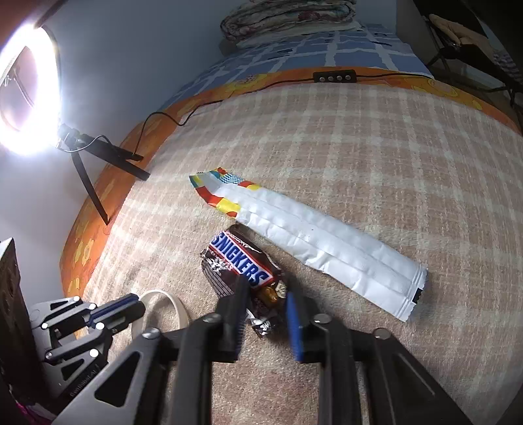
Can the hand, opened 2 cm, get around the white packet? Return JSON.
=> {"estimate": false}
i need the depth for the white strip
I need it in centimetres. Return JSON.
=> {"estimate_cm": 15}
Could you estimate how far the white packet is from the camera (centimetres)? Return JSON.
=> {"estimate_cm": 11}
